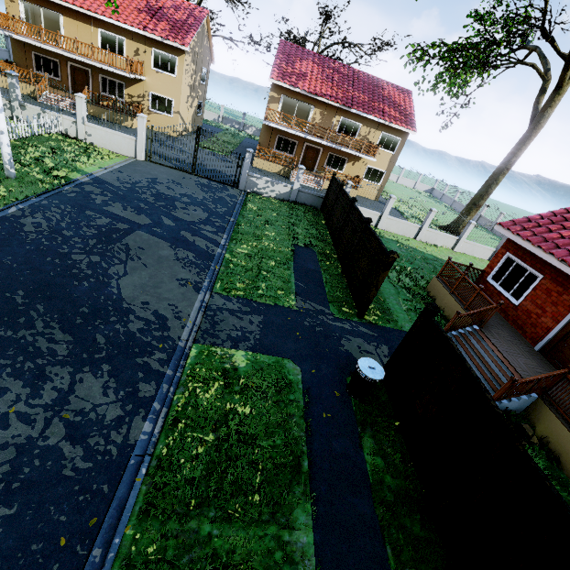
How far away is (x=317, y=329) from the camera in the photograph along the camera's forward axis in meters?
9.03

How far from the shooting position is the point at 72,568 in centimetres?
373

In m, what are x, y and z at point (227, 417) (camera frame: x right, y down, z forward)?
(-1.15, 2.66, 5.90)

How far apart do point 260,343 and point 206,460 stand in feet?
10.5

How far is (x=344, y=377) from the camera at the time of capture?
7.68 m

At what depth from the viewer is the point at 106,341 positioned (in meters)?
6.60

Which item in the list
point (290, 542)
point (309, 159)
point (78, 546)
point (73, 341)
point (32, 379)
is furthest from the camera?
point (309, 159)

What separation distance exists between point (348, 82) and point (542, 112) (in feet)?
50.1

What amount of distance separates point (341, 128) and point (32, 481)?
29.2 meters

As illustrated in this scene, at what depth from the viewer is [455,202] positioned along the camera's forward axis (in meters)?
41.6

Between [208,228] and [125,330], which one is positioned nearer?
[125,330]

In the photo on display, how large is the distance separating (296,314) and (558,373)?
7087 millimetres

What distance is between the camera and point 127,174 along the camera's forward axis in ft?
50.5

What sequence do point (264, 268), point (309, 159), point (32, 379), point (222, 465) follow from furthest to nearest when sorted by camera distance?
1. point (309, 159)
2. point (264, 268)
3. point (32, 379)
4. point (222, 465)

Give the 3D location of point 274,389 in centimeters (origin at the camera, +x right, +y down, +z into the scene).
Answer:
(-24, 241, 674)

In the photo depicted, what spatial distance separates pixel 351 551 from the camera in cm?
460

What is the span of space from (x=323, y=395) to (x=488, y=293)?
1014 cm

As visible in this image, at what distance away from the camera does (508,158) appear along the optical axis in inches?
914

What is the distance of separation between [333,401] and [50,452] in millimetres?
5322

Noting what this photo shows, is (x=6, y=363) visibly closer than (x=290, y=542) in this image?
No

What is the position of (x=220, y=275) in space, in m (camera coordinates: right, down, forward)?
(-2.24, -0.33, 10.17)

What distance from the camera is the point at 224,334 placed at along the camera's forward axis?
7791 millimetres
